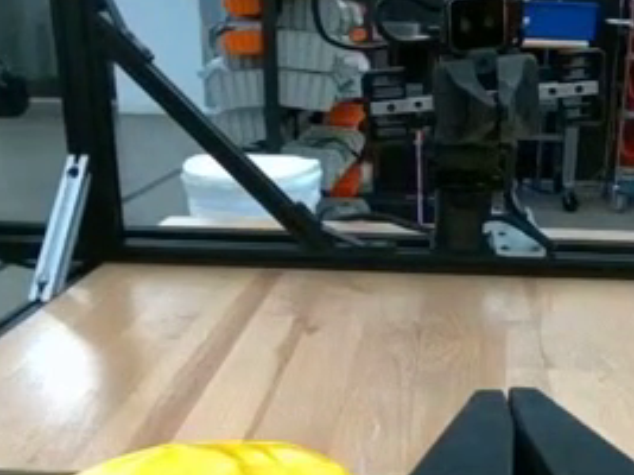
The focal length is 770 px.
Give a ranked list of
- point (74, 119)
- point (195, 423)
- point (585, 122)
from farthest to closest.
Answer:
point (74, 119)
point (585, 122)
point (195, 423)

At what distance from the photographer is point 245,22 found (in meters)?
2.639

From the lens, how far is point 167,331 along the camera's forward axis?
0.624 m

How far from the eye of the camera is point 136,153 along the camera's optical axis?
4.961 meters

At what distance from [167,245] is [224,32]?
199.1 centimetres

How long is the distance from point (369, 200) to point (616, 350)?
304.5 centimetres

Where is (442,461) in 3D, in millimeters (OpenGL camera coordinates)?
(13, -23, -78)

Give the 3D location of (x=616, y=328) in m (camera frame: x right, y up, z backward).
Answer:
(0.246, -0.075, -0.599)

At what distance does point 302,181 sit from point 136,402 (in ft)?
6.339

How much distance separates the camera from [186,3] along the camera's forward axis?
192.99 inches

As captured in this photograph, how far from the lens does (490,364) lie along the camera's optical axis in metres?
0.545

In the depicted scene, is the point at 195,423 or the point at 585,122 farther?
the point at 585,122

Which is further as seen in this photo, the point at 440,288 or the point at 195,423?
the point at 440,288

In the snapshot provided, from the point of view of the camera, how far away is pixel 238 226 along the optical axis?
846 millimetres

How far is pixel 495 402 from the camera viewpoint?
3.81 inches

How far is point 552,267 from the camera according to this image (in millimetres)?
721

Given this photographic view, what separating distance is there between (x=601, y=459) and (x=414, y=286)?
0.634m

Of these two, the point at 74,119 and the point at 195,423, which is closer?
the point at 195,423

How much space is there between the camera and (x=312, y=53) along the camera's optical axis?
8.668 feet

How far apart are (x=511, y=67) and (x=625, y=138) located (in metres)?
3.792

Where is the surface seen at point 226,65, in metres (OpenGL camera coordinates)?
(-0.290, 0.577, -2.700)

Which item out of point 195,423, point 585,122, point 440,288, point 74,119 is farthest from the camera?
point 74,119

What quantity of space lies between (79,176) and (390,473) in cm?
46.7
